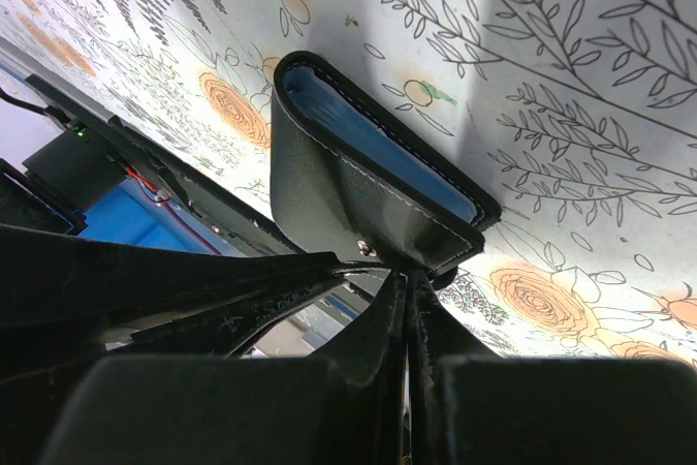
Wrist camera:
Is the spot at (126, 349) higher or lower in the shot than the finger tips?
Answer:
lower
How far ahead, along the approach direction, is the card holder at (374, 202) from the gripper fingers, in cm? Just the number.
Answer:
0.7
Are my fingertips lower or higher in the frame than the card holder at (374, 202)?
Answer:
lower
